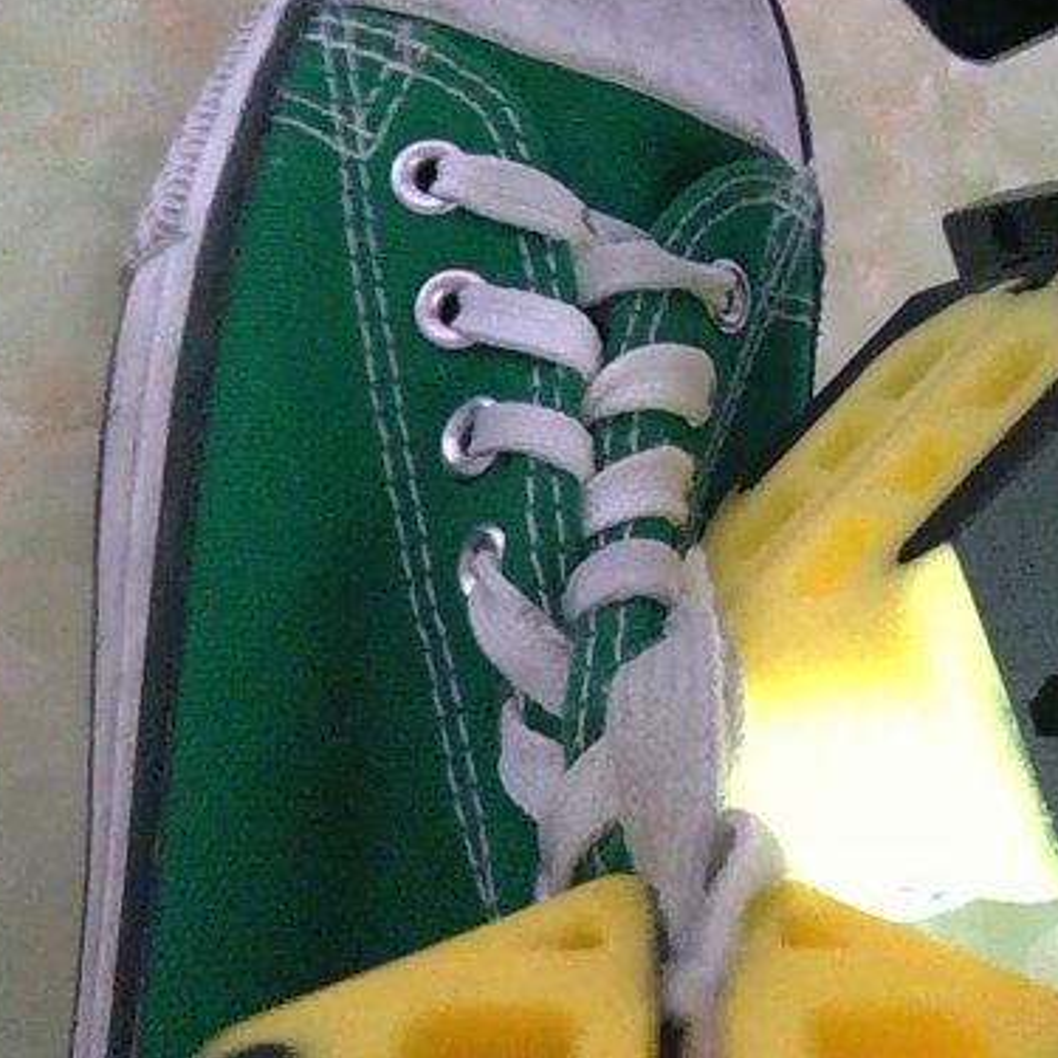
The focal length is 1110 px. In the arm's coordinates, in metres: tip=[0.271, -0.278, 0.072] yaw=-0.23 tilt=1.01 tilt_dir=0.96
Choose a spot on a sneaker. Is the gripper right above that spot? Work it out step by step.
Sneaker: pixel (314, 661)
Going straight down, the gripper lands at: (459, 900)
Error right in the image ≈ -0.029 m
Error up in the image ≈ 0.019 m
Image right, in the arm's axes = (cos(yaw), sin(yaw)) = (cos(-0.23), sin(-0.23)) = (0.974, -0.228)
Image up, in the arm's axes = (-sin(yaw), cos(yaw)) = (0.228, 0.974)
Move = error right × image right + error up × image up = -0.029 × (0.974, -0.228) + 0.019 × (0.228, 0.974) = (-0.024, 0.025) m
Goal = tip + move = (0.271, -0.278) + (-0.024, 0.025) = (0.247, -0.253) m
Distance to move = √((-0.024)² + 0.025²) = 0.035 m
Lined up (within 0.02 m)? 0.035 ≥ 0.02, so no
